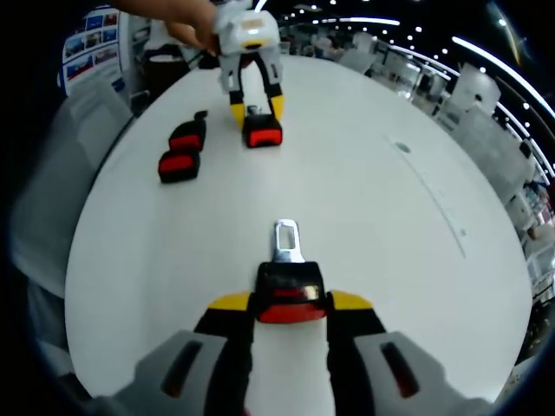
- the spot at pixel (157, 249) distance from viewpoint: 15 centimetres
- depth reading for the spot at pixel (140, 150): 23 centimetres
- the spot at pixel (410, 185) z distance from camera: 25 centimetres
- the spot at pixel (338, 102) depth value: 42 centimetres
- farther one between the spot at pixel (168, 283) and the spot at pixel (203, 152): the spot at pixel (203, 152)
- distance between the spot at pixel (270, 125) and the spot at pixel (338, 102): 31 centimetres
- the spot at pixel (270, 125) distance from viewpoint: 23 centimetres
